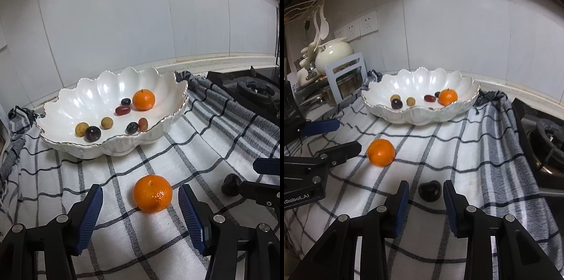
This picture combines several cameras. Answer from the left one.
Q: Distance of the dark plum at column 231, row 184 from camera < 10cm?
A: no
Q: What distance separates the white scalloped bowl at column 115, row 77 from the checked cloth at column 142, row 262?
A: 39.2cm
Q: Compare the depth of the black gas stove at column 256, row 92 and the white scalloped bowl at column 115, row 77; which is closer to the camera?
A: the black gas stove
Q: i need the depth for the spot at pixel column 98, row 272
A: 12.7cm
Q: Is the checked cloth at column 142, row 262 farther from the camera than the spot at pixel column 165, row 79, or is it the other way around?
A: the spot at pixel column 165, row 79
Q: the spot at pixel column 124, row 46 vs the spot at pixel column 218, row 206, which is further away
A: the spot at pixel column 124, row 46
